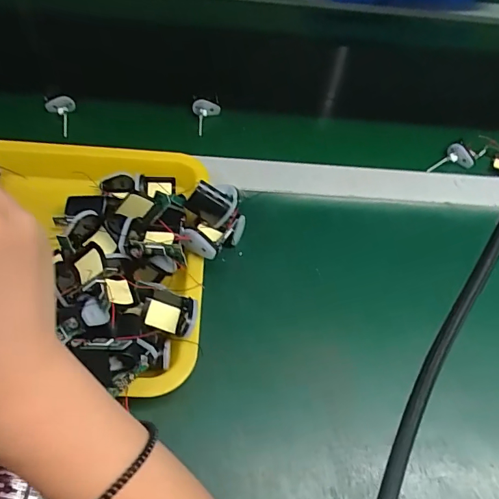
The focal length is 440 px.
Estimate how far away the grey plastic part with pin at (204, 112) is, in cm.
56.6
